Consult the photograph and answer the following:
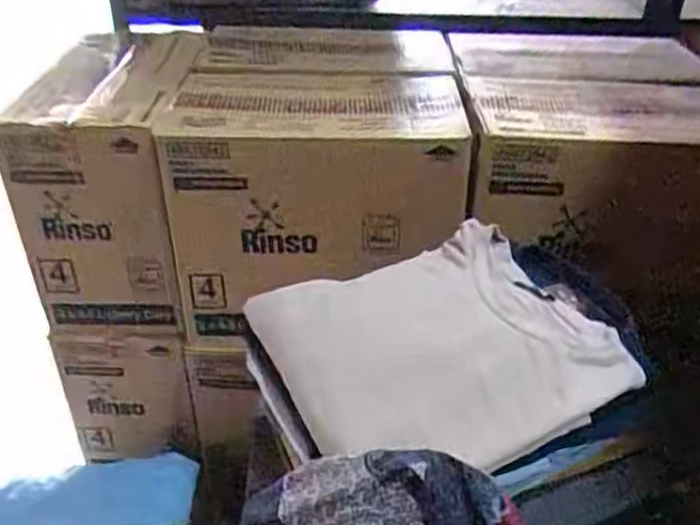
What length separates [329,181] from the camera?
887mm

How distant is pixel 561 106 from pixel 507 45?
238 millimetres

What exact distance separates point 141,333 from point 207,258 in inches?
7.25

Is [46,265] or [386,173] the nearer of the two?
[386,173]

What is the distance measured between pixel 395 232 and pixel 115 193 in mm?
373

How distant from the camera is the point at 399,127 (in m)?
0.86

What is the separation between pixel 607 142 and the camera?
2.832 ft

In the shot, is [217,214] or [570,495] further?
[217,214]

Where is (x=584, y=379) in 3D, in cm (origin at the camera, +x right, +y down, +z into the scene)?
(20.7, 10.3, 60.7)

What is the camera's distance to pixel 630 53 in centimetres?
109.3

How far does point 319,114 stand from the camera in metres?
0.94

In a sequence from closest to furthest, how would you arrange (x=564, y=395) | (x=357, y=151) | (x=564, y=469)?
(x=564, y=395) < (x=564, y=469) < (x=357, y=151)

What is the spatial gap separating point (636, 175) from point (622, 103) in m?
0.13

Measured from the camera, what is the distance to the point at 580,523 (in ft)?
2.22

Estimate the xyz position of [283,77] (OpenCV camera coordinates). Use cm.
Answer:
(-9.7, -27.0, 100.5)

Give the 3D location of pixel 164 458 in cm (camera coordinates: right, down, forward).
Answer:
(-30.3, 32.0, 112.2)

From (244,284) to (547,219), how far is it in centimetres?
41.9

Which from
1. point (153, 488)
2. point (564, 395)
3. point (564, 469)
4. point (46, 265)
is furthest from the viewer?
point (153, 488)

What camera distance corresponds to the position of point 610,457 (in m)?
0.66

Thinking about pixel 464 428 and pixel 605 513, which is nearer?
pixel 464 428

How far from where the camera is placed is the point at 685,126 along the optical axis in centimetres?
91.3

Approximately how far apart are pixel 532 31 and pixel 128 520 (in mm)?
1075

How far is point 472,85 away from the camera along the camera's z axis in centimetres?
100.7
